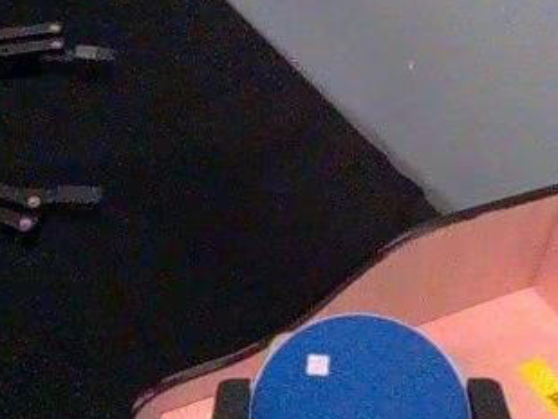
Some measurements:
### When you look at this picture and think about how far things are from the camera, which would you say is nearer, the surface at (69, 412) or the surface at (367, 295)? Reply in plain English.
Weighing the surface at (69, 412) against the surface at (367, 295) for camera distance, the nearer is the surface at (367, 295).

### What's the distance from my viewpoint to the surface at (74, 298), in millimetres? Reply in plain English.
From where the picture was taken, the surface at (74, 298) is about 411 mm away.

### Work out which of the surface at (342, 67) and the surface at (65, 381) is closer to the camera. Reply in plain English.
The surface at (342, 67) and the surface at (65, 381) differ in depth, and the closer of them is the surface at (65, 381).

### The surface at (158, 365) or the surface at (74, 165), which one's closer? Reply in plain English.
Comparing how far the surface at (74, 165) and the surface at (158, 365) are from the camera, the nearer is the surface at (158, 365).

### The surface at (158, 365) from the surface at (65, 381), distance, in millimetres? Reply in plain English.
Measured in 3D, the distance from the surface at (158, 365) to the surface at (65, 381) is 46 mm.

